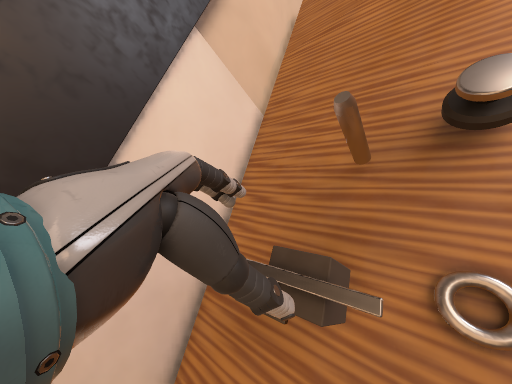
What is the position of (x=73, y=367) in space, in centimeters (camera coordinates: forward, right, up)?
(30.7, -29.2, -28.0)

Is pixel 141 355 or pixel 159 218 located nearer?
pixel 159 218

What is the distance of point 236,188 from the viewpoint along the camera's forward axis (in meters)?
0.192

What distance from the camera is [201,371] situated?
39.0cm

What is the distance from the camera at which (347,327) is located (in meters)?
0.288

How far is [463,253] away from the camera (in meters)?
0.252

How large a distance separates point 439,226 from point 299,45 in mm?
771

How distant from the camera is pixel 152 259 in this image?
0.069 meters

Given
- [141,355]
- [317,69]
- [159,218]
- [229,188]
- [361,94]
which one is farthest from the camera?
[317,69]

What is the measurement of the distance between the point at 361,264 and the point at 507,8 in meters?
0.544

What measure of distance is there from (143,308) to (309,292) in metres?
0.360

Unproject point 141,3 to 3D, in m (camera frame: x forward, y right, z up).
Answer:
(0.377, -0.225, 0.370)

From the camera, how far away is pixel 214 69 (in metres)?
0.528

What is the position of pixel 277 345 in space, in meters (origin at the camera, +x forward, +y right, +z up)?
(0.331, 0.037, -0.264)

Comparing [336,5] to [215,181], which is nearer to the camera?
[215,181]

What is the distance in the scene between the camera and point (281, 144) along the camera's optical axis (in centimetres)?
55.0

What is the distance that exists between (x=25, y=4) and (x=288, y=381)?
665 mm

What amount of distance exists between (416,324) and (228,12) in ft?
2.869

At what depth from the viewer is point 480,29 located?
36.6 centimetres

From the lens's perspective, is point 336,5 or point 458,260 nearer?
point 458,260

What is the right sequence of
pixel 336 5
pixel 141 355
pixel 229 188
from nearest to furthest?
pixel 229 188, pixel 141 355, pixel 336 5

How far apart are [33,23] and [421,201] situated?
0.626m

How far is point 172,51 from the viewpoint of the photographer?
1.395ft
